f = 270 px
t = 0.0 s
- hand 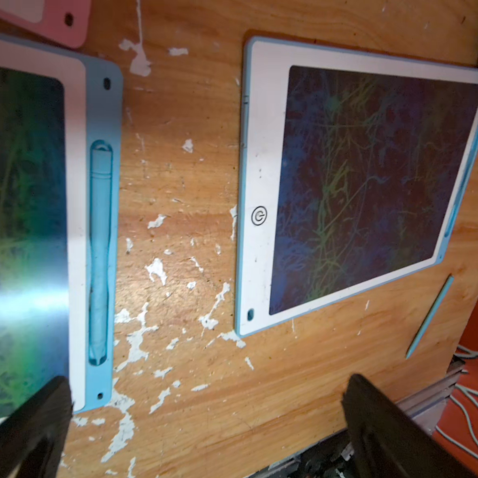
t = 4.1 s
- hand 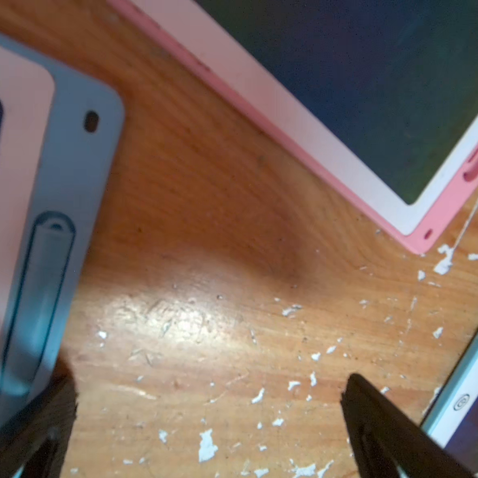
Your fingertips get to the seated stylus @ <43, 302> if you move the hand 48 mm to the left, 35 mm up and 2 mm forward.
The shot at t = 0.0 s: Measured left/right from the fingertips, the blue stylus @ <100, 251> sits 57 mm to the left.
